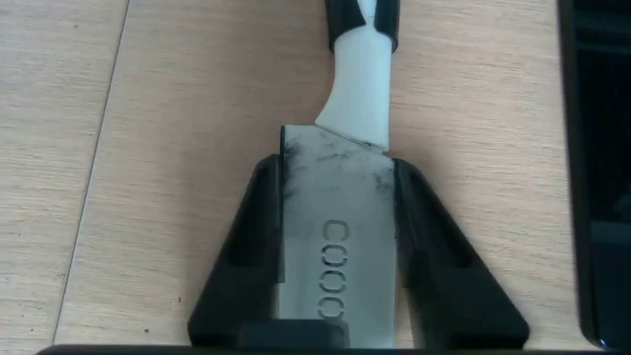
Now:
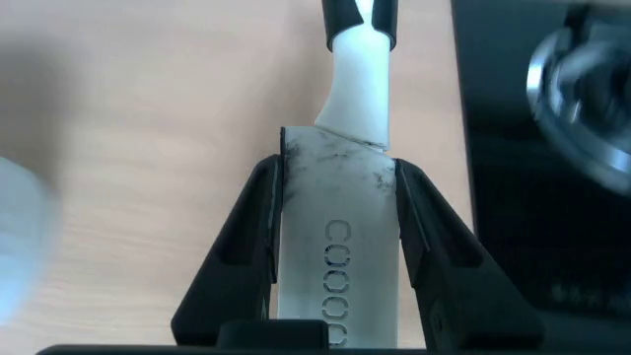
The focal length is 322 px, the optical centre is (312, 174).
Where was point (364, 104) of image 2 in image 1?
moved
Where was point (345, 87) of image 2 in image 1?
moved
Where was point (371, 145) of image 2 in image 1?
moved
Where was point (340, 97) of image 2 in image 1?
moved
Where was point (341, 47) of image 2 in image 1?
moved
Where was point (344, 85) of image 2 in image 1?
moved
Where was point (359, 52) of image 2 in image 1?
moved
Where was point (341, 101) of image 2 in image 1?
moved
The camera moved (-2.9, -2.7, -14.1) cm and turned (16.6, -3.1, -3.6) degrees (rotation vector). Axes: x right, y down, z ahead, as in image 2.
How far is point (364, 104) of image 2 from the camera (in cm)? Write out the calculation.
Match in image 1: it moved, so can't triangulate
Depth by eye ≈ 12.0 cm
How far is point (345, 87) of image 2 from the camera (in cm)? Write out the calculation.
Match in image 1: it moved, so can't triangulate
Depth by eye ≈ 12.1 cm
